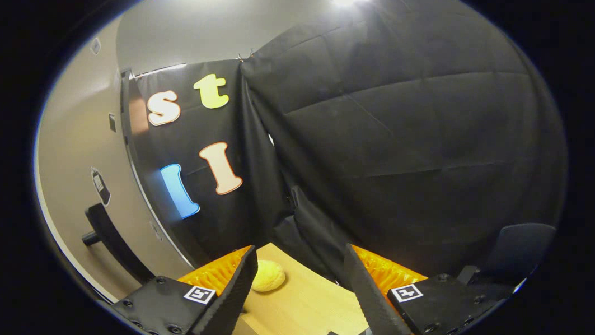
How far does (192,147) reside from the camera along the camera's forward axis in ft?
2.74

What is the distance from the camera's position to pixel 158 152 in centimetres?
70.6

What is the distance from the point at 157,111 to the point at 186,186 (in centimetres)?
50.7

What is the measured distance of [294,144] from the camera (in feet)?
2.94

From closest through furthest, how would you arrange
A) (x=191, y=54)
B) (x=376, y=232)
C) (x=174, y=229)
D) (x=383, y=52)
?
1. (x=174, y=229)
2. (x=383, y=52)
3. (x=376, y=232)
4. (x=191, y=54)

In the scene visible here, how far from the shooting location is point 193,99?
84.9 centimetres

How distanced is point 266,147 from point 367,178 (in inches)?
23.92

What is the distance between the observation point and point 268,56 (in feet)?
2.74

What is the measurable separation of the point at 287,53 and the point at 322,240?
3.936 ft

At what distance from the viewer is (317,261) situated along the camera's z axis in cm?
102.2

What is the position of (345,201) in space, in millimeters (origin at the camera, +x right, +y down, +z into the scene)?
(221, 176, 783)

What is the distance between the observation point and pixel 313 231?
993mm

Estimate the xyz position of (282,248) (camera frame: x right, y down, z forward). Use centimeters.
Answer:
(-9.7, 60.1, 105.8)

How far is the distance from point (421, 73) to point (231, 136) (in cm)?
99.3

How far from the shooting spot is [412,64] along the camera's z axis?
0.41 m

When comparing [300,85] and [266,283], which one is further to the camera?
[300,85]
